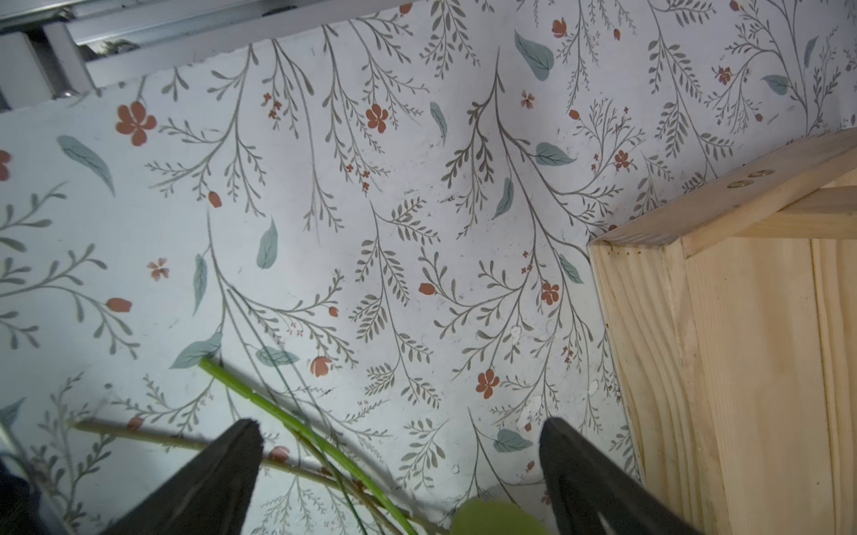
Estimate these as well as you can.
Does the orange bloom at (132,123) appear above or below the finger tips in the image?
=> The orange bloom at (132,123) appears above the finger tips in the image.
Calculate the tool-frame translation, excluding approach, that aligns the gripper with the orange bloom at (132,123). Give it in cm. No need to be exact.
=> The gripper should go 14 cm to the left and 8 cm up.
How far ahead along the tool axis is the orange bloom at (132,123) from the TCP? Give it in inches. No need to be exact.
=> Close to 4 in.
